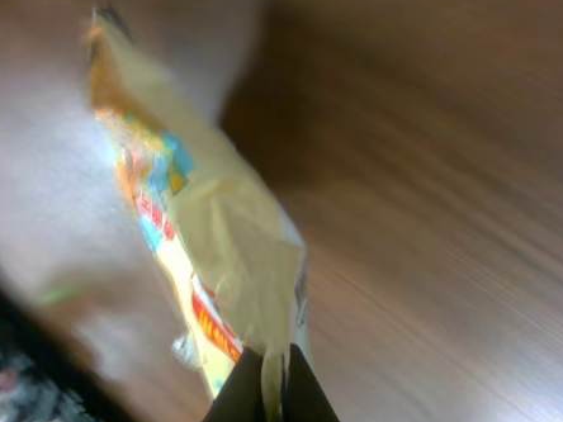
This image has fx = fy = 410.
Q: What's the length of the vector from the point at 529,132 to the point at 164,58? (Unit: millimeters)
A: around 214mm
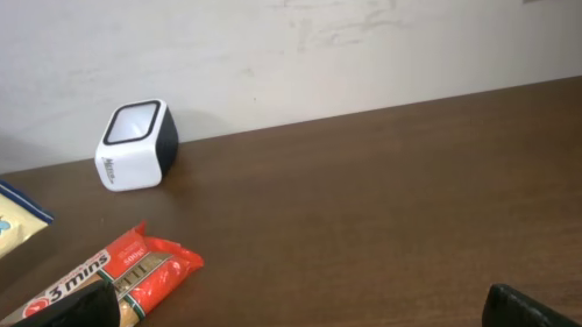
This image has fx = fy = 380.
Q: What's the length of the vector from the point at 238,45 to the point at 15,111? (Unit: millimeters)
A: around 395mm
